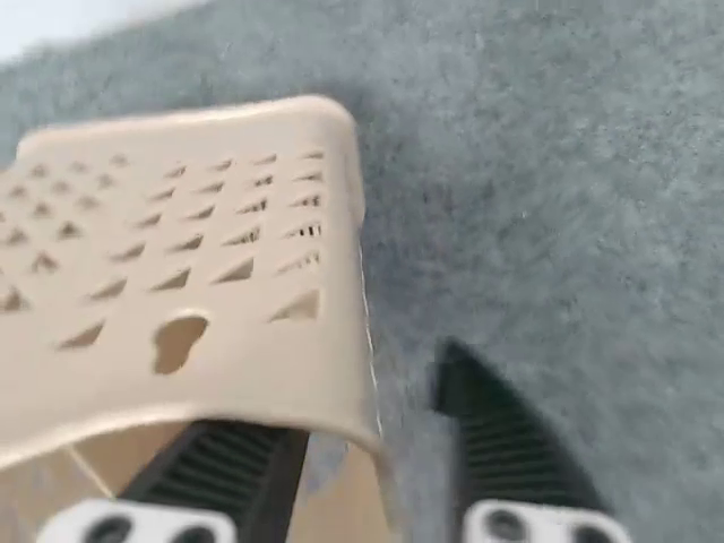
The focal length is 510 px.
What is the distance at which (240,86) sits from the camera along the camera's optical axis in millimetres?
285

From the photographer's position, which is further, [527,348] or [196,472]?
[527,348]

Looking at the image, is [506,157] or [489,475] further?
[506,157]

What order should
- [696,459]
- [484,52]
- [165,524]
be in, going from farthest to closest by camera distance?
[484,52] > [696,459] > [165,524]

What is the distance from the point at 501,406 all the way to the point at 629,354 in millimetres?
152

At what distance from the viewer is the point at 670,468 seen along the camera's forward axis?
0.719 ft

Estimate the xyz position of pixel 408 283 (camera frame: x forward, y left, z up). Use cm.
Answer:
(24.6, -2.5, -0.8)

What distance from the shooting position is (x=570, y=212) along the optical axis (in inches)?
9.70

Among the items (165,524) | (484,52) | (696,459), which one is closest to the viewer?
(165,524)

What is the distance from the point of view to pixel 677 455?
0.721 ft

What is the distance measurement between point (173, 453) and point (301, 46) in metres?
0.249

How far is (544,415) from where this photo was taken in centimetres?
22.9

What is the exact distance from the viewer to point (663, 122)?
0.262 metres

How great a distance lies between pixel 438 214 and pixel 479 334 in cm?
6.1

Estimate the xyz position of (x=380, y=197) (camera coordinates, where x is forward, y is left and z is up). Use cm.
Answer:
(26.4, -1.2, 3.5)

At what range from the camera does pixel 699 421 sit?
0.221m

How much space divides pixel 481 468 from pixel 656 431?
175mm

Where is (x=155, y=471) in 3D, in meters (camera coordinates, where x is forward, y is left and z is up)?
(0.084, 0.033, -0.034)

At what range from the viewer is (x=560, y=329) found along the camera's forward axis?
0.767 ft

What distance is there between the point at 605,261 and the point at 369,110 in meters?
0.141

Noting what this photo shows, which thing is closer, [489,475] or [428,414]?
[489,475]

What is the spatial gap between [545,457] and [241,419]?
2.21 inches

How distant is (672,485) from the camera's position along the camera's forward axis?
0.715 feet
